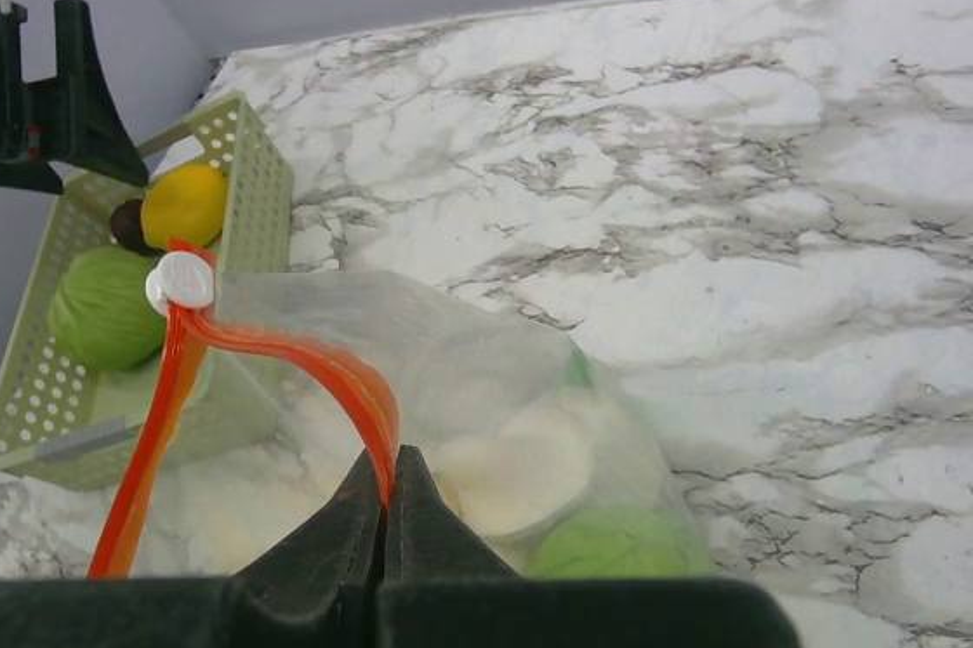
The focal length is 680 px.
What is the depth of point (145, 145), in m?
0.589
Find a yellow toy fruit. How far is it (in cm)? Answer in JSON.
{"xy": [183, 205], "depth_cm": 55.6}
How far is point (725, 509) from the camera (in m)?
0.327
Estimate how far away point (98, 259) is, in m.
0.523
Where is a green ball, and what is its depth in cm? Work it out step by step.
Pixel: (101, 318)
Edge pixels: (105, 247), (105, 369)
Size in the image = 369 − 247 = 122 px
Real size ≈ 9.5 cm
Distance from the camera = focal length × real size / size in the image = 680 × 9.5 / 122 = 53.0 cm
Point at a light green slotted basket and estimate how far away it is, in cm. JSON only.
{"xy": [59, 417], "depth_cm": 53.8}
